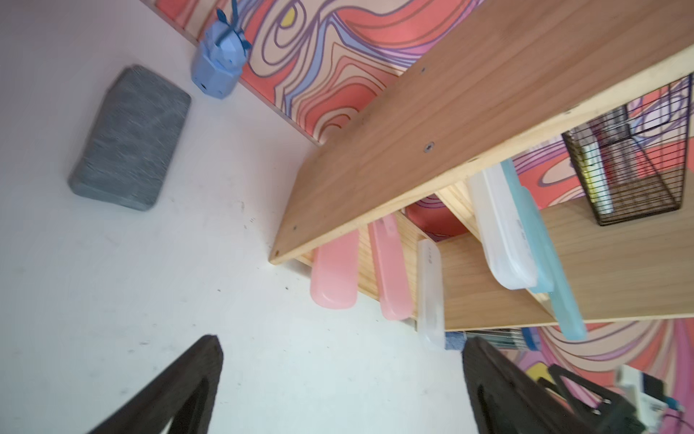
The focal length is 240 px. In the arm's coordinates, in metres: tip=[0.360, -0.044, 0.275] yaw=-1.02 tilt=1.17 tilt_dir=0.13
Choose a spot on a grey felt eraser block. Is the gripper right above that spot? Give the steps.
Grey felt eraser block: pixel (131, 137)
Going straight down, the gripper lands at: (178, 361)
Gap right in the image: about -0.114 m
Gap up in the image: about 0.197 m
Image right, in the arm's axes = (cos(yaw), sin(yaw)) = (cos(-1.02), sin(-1.02)) = (0.523, -0.852)
Image up, in the arm's axes = (-sin(yaw), cos(yaw)) = (0.852, 0.523)
Move = gap right * image right + gap up * image up = -0.114 * (0.523, -0.852) + 0.197 * (0.852, 0.523) = (0.108, 0.200) m
Target = tip + move = (0.360, -0.044) + (0.108, 0.200) = (0.468, 0.156) m
Length of the move = sqrt(0.108^2 + 0.200^2) = 0.227 m
Lined up (within 0.02 m)? 0.227 >= 0.02, so no
